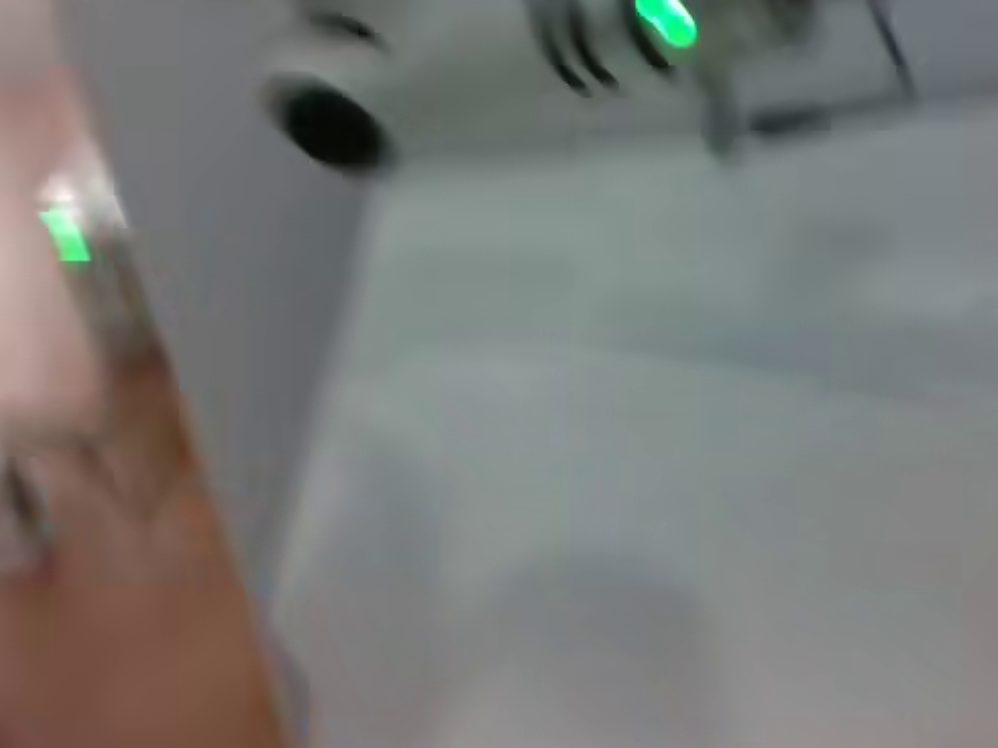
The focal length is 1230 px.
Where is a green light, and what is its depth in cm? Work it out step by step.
Position in the image: (70, 241)
Endpoints: (54, 209), (78, 261)
Apparent span = √((78 - 54)² + (261 - 209)²) = 57 px
Physical span ≈ 9.7 cm
Distance = focal length × physical span / apparent span = 1230 × 9.7 / 57 = 209.3 cm
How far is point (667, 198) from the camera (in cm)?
61.6
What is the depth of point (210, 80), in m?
0.705
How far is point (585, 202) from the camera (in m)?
0.620
